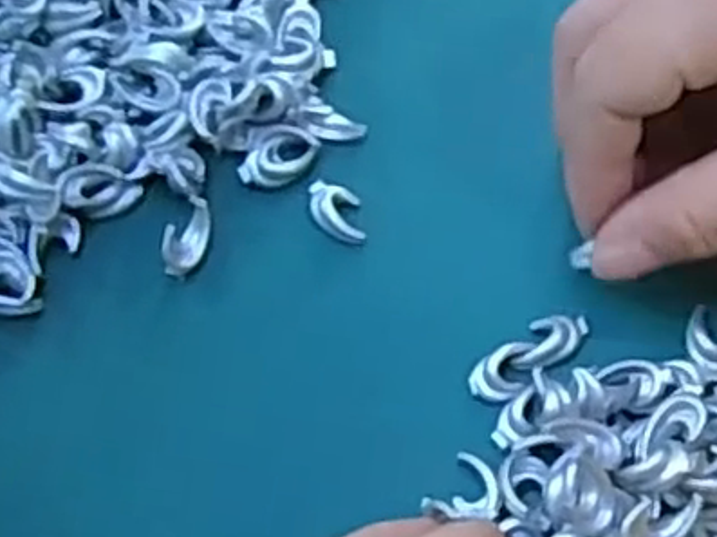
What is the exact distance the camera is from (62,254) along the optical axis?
0.322 meters

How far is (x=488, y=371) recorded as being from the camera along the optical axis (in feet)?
0.923

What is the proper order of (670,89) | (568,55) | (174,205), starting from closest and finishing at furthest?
1. (670,89)
2. (568,55)
3. (174,205)

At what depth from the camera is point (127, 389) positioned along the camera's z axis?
30.3 cm

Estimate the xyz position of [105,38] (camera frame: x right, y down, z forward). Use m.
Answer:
(-0.070, -0.063, 0.337)

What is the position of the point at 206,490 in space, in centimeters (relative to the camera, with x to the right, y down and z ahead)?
(-3.8, 5.6, 29.0)

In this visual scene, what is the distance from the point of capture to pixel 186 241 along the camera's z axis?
312mm

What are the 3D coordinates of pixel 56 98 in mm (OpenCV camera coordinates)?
(-83, -46, 332)

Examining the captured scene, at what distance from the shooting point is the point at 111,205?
1.062ft

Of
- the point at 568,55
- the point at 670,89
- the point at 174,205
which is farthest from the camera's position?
the point at 174,205

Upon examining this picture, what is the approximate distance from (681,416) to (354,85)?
5.37 inches

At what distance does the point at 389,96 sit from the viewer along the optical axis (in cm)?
33.0

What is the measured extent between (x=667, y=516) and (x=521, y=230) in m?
0.093

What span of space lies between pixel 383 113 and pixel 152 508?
125mm

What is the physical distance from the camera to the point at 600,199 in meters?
0.271

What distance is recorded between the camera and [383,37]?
13.41 inches

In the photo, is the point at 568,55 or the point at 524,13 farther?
the point at 524,13

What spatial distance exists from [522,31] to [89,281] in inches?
5.55

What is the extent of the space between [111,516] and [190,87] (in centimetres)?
11.9

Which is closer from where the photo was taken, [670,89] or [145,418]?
[670,89]

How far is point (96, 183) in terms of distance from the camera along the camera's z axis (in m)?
0.322

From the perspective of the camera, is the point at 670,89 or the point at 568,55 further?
the point at 568,55

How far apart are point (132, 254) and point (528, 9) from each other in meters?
0.133
